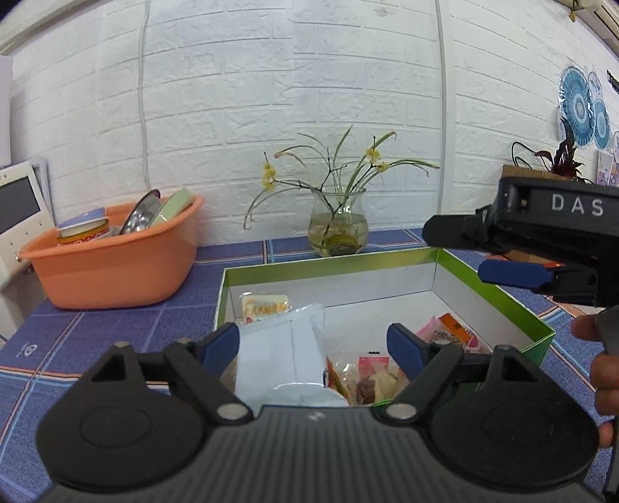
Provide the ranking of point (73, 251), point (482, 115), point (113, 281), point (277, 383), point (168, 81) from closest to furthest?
point (277, 383)
point (73, 251)
point (113, 281)
point (168, 81)
point (482, 115)

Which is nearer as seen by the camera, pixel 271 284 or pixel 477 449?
pixel 477 449

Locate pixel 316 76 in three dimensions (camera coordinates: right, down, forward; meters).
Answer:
(-0.005, -0.367, 0.502)

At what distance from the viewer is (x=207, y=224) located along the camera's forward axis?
58.0 centimetres

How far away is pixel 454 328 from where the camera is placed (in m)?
0.193

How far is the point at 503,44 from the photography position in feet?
1.668

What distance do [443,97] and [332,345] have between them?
0.603 metres

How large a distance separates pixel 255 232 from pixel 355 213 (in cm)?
22.7

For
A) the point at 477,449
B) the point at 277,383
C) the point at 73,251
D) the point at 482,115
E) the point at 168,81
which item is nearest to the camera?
the point at 477,449

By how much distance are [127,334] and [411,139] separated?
2.128ft

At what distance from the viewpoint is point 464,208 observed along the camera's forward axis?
2.235 feet

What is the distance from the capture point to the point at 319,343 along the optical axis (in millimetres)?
206

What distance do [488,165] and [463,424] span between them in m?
0.779

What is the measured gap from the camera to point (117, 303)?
1.132ft

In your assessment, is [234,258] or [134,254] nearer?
[134,254]

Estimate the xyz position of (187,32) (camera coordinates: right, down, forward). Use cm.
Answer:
(-27.0, -46.0, 40.7)

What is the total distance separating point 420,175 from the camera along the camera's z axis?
2.055 feet

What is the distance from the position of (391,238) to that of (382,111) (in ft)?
0.918

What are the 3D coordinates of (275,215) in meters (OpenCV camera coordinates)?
(-0.092, -0.088, 0.602)

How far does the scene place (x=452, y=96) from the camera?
1.819 feet

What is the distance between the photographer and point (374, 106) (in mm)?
546

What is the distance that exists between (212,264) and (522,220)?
502 millimetres

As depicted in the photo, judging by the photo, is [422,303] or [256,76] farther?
[256,76]
